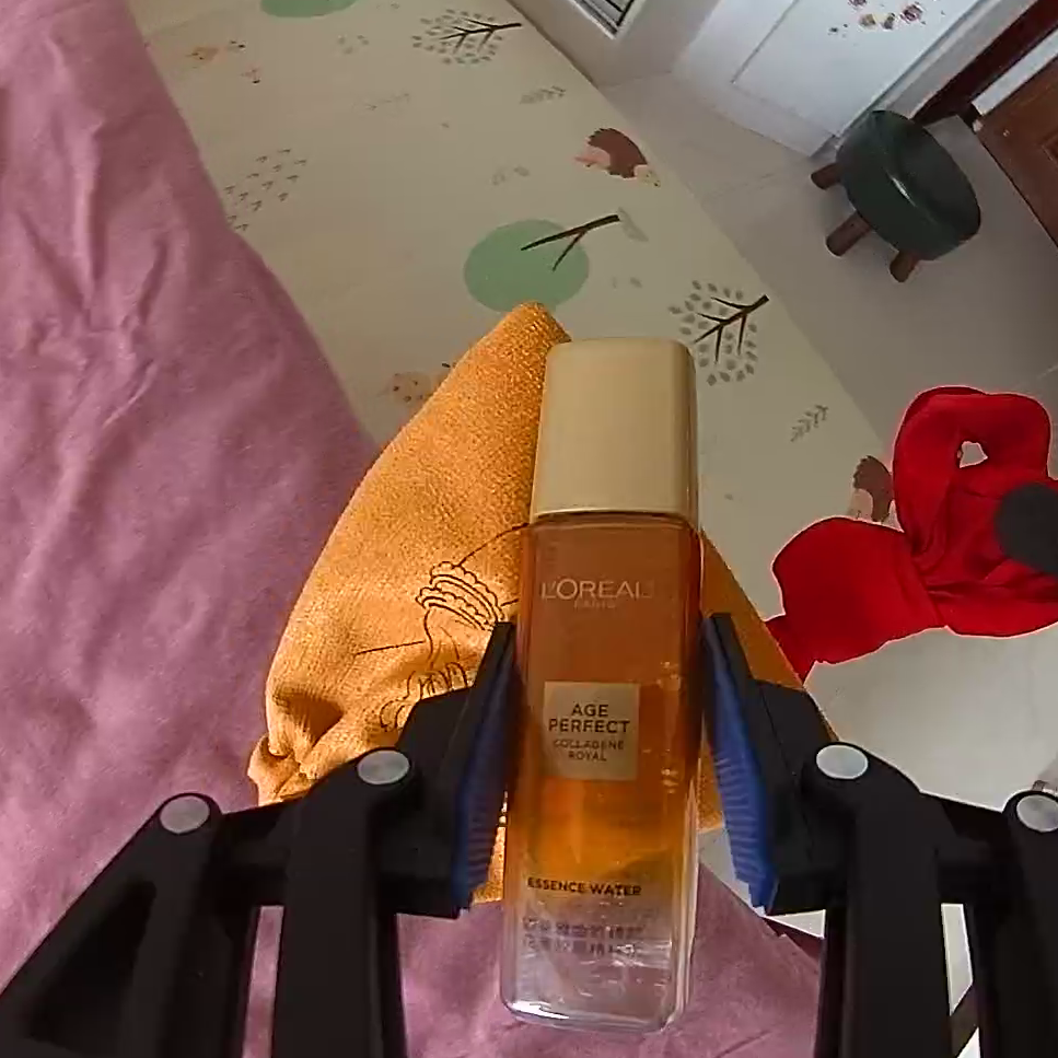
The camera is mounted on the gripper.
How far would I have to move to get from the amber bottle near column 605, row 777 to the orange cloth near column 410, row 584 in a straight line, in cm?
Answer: 5.7 centimeters
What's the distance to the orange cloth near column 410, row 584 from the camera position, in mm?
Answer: 129 millimeters
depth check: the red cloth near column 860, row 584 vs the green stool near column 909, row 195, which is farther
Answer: the green stool
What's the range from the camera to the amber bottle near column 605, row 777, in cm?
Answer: 9.7 centimeters
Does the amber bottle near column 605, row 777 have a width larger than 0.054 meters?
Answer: no
